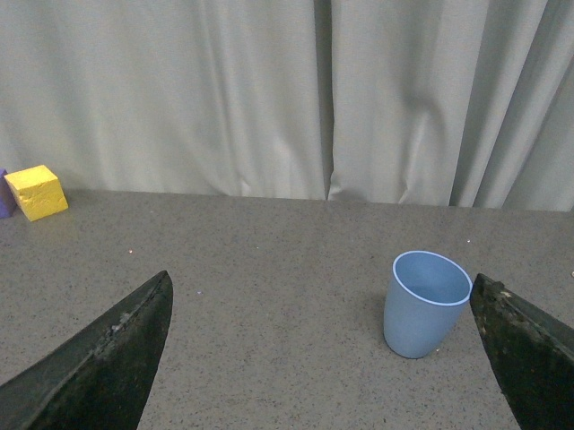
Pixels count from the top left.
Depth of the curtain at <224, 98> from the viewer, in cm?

The camera is 56.7cm from the curtain at <224, 98>.

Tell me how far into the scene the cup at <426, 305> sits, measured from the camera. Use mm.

332mm, roughly.

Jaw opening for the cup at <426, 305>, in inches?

Best guess: 2.9in.

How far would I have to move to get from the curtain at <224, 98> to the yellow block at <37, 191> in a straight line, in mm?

Somewhere around 326mm.

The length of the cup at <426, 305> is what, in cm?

Roughly 11.9cm at its longest.

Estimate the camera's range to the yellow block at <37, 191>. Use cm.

The yellow block at <37, 191> sits about 55.3cm away.

